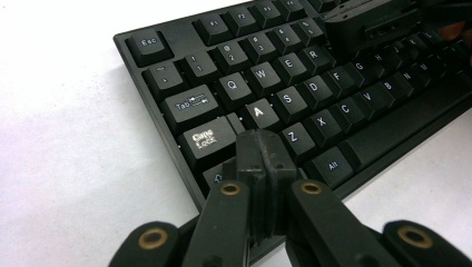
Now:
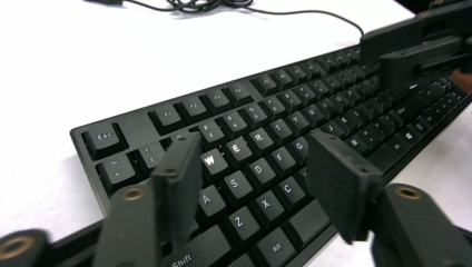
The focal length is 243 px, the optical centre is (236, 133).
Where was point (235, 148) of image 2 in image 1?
[287, 63]
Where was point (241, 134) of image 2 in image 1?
[293, 50]
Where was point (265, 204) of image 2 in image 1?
[321, 122]
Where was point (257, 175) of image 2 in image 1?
[312, 92]
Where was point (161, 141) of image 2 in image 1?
[208, 52]
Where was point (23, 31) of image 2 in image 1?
out of view
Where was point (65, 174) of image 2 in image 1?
[111, 84]
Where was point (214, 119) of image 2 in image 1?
[264, 32]
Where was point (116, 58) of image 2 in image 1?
out of view
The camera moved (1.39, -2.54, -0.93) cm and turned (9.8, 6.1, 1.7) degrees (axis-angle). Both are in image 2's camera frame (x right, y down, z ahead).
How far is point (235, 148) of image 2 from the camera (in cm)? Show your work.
Match in image 1: (287, 63)
Lens distortion: small
With the camera's turn undone = (287, 63) rotated by (-9.8, -6.1, -1.7) degrees = (258, 106)
Parallax in y = 106 - 148 = -42 px
Pixels from centre = 106 - 133 = -27 px
Depth = (focal length * move down - pixels from centre * move ahead) / parallax = (243 * (-2.54) - (-27) * (-0.93)) / (-42) = (-617.22 - 25.11) / (-42) = -642.33 / (-42) = 15.3 cm
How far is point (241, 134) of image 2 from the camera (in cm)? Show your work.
Match in image 1: (293, 50)
Lens distortion: small
With the camera's turn undone = (293, 50) rotated by (-9.8, -6.1, -1.7) degrees = (263, 94)
Parallax in y = 94 - 134 = -40 px
Pixels from centre = 94 - 133 = -39 px
Depth = (focal length * move down - pixels from centre * move ahead) / parallax = (243 * (-2.54) - (-39) * (-0.93)) / (-40) = (-617.22 - 36.27) / (-40) = -653.49 / (-40) = 16.3 cm
